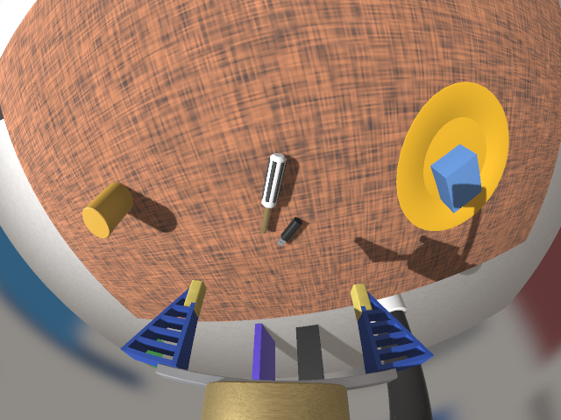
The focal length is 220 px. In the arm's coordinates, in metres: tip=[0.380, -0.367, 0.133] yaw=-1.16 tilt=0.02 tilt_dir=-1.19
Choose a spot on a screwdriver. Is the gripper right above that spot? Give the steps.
Screwdriver: pixel (272, 185)
Going straight down, the gripper lands at: (278, 190)
Offset right in the image ≈ -0.006 m
Offset up in the image ≈ 0.006 m
Image right, in the arm's axes = (cos(yaw), sin(yaw)) = (cos(-1.16), sin(-1.16)) = (0.399, -0.917)
Image up, in the arm's axes = (-sin(yaw), cos(yaw)) = (0.917, 0.399)
Move = offset right × image right + offset up × image up = -0.006 × (0.399, -0.917) + 0.006 × (0.917, 0.399) = (0.003, 0.008) m
Goal = tip + move = (0.380, -0.367) + (0.003, 0.008) = (0.383, -0.359) m
Length of the move = √(0.003² + 0.008²) = 0.009 m
Lined up (within 0.02 m)? 0.009 < 0.02, so yes
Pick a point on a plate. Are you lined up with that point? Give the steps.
Plate: pixel (440, 135)
Going straight down, the gripper lands at: (278, 190)
Offset right in the image ≈ 0.195 m
Offset up in the image ≈ 0.080 m
Image right, in the arm's axes = (cos(yaw), sin(yaw)) = (cos(-1.16), sin(-1.16)) = (0.399, -0.917)
Image up, in the arm's axes = (-sin(yaw), cos(yaw)) = (0.917, 0.399)
Move = offset right × image right + offset up × image up = 0.195 × (0.399, -0.917) + 0.080 × (0.917, 0.399) = (0.151, -0.147) m
Goal = tip + move = (0.380, -0.367) + (0.151, -0.147) = (0.531, -0.514) m
Length of the move = √(0.151² + (-0.147)²) = 0.211 m
Lined up (within 0.02 m)? 0.211 ≥ 0.02, so no
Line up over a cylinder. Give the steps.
Cylinder: pixel (108, 210)
Going straight down, the gripper lands at: (278, 190)
Offset right in the image ≈ -0.205 m
Offset up in the image ≈ -0.005 m
Image right, in the arm's axes = (cos(yaw), sin(yaw)) = (cos(-1.16), sin(-1.16)) = (0.399, -0.917)
Image up, in the arm's axes = (-sin(yaw), cos(yaw)) = (0.917, 0.399)
Move = offset right × image right + offset up × image up = -0.205 × (0.399, -0.917) + (-0.005) × (0.917, 0.399) = (-0.086, 0.186) m
Goal = tip + move = (0.380, -0.367) + (-0.086, 0.186) = (0.294, -0.181) m
Length of the move = √((-0.086)² + 0.186²) = 0.205 m
Lined up before moving (within 0.02 m)? 0.205 ≥ 0.02, so no
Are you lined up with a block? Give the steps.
Block: pixel (458, 177)
Going straight down, the gripper lands at: (278, 190)
Offset right in the image ≈ 0.213 m
Offset up in the image ≈ 0.040 m
Image right, in the arm's axes = (cos(yaw), sin(yaw)) = (cos(-1.16), sin(-1.16)) = (0.399, -0.917)
Image up, in the arm's axes = (-sin(yaw), cos(yaw)) = (0.917, 0.399)
Move = offset right × image right + offset up × image up = 0.213 × (0.399, -0.917) + 0.040 × (0.917, 0.399) = (0.122, -0.179) m
Goal = tip + move = (0.380, -0.367) + (0.122, -0.179) = (0.502, -0.546) m
Length of the move = √(0.122² + (-0.179)²) = 0.217 m
Lined up (within 0.02 m)? 0.217 ≥ 0.02, so no
